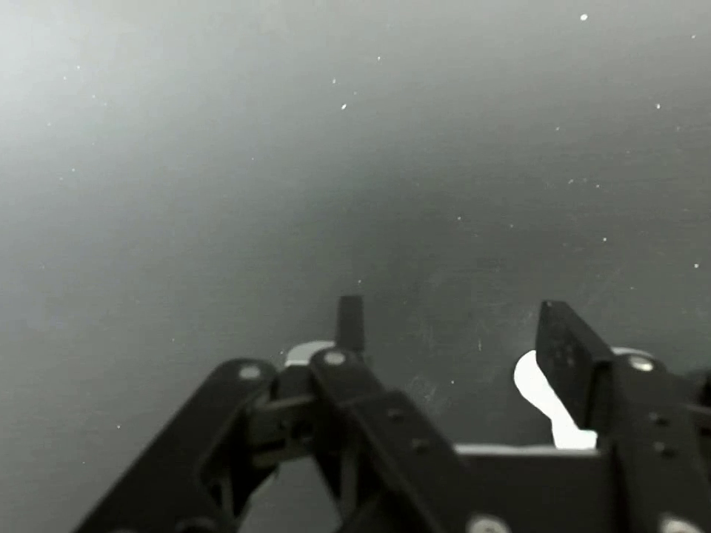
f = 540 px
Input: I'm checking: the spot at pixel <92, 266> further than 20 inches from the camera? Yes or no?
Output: No.
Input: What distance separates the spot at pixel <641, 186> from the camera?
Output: 11.4 inches.
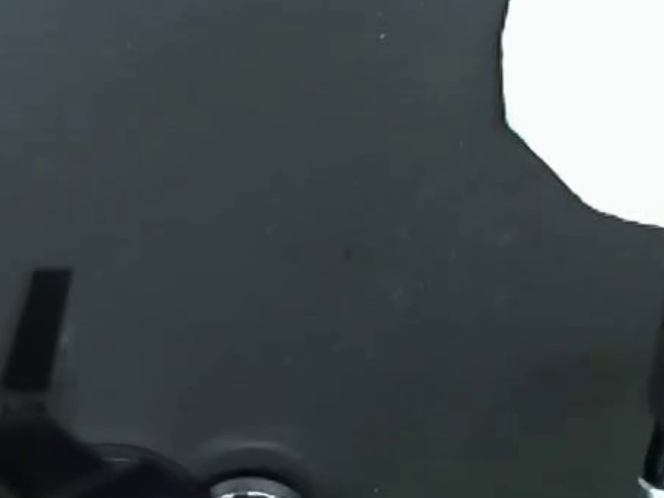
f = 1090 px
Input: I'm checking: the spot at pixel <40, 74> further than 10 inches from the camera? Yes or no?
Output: Yes.
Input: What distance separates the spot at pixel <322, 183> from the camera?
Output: 26.6 inches.
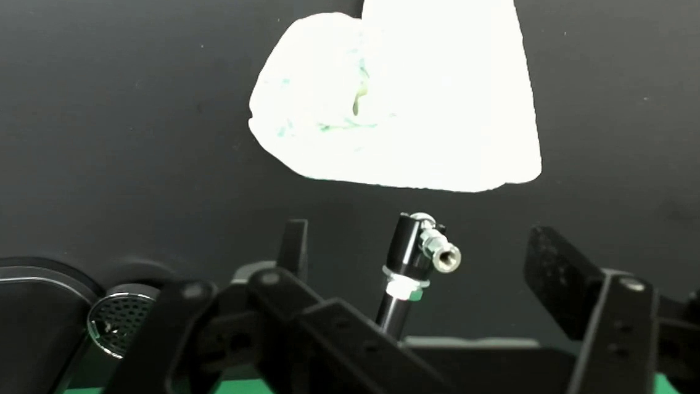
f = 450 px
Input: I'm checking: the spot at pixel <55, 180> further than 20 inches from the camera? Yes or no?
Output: No.
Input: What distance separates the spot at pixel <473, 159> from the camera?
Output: 16.8 inches.
